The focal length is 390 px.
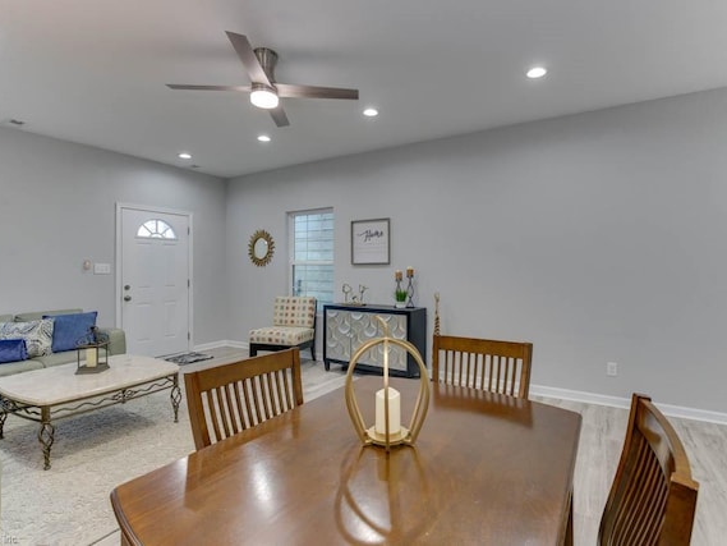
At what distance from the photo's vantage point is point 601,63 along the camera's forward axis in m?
2.69

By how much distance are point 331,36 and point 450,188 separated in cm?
221

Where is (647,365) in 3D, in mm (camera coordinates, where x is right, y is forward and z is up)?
(2429, 3279, -788)

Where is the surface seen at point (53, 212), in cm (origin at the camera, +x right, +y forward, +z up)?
(-341, 448, 66)

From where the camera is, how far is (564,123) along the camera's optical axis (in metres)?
3.64

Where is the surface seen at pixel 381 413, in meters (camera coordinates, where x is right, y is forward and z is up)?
(0.05, 1.12, -0.40)

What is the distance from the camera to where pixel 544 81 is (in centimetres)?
297

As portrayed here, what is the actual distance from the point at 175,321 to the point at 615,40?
5723 millimetres

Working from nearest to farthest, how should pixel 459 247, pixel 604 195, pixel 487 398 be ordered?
pixel 487 398
pixel 604 195
pixel 459 247

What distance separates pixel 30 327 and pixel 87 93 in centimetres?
220

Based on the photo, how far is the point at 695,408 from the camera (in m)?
3.10

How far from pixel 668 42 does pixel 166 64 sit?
11.0ft

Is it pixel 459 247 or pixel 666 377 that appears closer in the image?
pixel 666 377

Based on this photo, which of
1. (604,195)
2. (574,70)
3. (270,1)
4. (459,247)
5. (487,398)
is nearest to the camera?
(487,398)

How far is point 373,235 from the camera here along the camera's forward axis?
4.82 m

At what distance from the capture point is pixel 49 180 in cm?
445

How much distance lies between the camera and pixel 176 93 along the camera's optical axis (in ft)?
10.9

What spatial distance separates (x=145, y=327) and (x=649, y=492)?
5.69 m

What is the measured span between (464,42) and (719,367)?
3.17 metres

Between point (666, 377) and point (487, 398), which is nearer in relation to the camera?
point (487, 398)

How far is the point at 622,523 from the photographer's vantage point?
3.04 feet

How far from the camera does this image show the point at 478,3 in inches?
83.5
